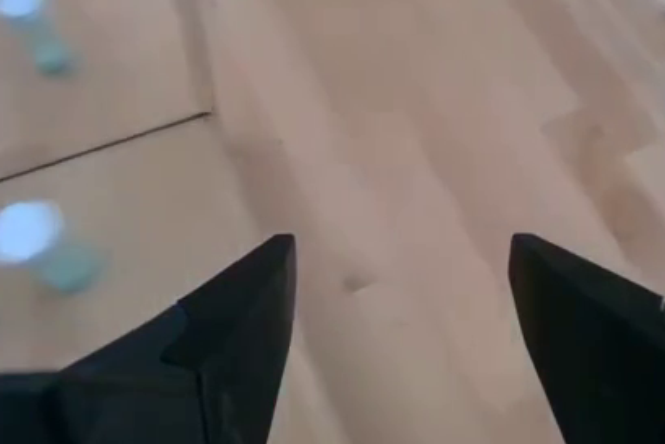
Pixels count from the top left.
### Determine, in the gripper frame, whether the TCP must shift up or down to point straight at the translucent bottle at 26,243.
down

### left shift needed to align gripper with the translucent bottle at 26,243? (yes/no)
yes

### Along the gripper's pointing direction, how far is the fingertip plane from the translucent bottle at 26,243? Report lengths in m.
0.092 m

